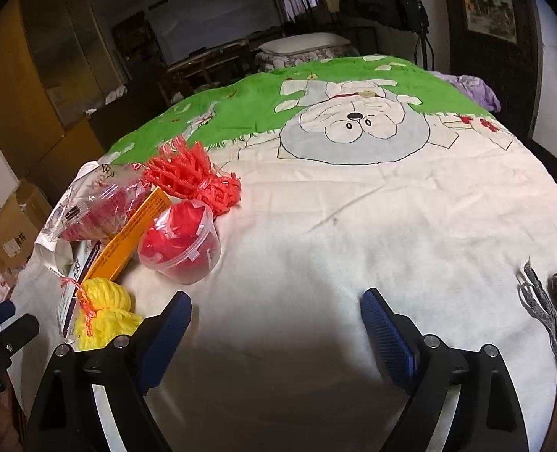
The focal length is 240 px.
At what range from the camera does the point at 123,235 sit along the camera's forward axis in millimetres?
136

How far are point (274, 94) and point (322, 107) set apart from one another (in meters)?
0.130

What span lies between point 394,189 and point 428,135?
0.102 m

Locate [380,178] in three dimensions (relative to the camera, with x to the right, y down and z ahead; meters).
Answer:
(0.076, -0.036, 0.161)

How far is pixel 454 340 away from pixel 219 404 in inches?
4.57

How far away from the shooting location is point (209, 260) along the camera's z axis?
0.456 feet

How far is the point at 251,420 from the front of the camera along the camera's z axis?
0.259 ft

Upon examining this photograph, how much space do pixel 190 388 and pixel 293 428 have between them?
0.185ft

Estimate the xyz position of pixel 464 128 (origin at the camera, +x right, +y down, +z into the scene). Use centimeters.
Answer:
(20.5, -10.9, 18.1)

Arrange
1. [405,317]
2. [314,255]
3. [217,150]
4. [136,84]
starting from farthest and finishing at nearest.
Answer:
[136,84], [217,150], [314,255], [405,317]

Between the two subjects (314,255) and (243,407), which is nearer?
(243,407)

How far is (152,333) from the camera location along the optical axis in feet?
0.239

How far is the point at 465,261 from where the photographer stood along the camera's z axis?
0.100 m

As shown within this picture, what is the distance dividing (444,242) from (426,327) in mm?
53

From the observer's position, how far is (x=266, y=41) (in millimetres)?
2792

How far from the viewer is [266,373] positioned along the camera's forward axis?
3.70 inches

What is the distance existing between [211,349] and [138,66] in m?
4.099

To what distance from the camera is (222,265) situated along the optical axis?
0.470 feet

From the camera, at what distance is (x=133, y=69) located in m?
2.516

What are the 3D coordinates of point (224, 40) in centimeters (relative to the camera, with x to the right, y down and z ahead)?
(-78.9, -275.2, 260.4)

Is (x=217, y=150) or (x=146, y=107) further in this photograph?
(x=146, y=107)

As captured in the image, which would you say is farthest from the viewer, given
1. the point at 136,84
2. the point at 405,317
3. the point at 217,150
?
the point at 136,84

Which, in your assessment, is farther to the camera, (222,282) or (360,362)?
(222,282)
